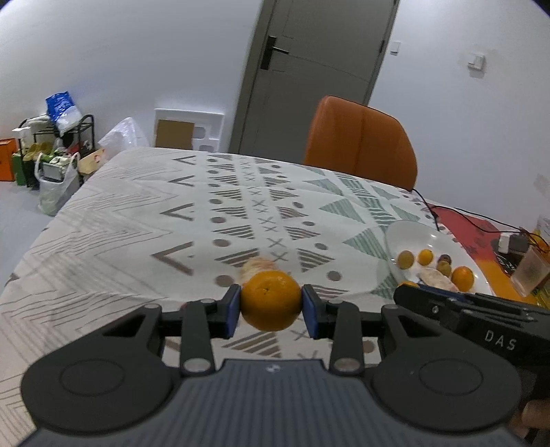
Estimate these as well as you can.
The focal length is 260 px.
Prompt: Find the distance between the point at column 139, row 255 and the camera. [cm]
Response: Close to 23.3 centimetres.

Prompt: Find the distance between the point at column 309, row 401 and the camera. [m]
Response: Its depth is about 0.047 metres.

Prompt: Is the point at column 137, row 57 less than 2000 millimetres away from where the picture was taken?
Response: Yes.

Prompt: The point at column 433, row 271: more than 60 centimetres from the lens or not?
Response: No.

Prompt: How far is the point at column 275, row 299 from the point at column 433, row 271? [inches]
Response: Looks like 11.3 inches.

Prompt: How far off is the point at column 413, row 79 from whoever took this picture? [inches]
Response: It's roughly 44.8 inches from the lens.

